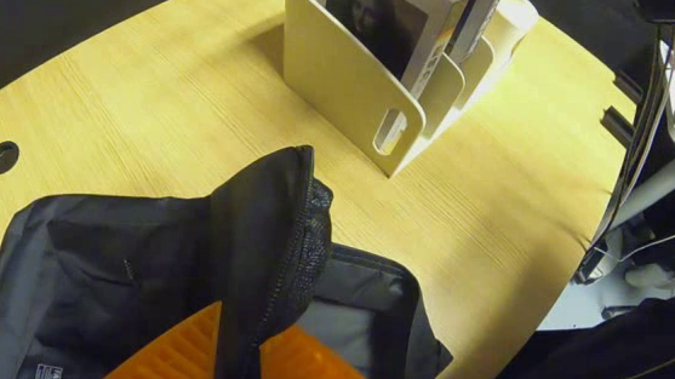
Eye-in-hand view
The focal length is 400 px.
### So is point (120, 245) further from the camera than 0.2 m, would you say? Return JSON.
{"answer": true}

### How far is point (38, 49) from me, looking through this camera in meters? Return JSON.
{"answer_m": 0.411}

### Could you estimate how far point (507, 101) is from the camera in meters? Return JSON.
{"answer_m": 0.593}

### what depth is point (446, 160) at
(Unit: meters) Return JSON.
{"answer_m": 0.510}

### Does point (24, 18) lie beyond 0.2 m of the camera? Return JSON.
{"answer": true}

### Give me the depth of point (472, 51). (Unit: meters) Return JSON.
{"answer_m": 0.418}

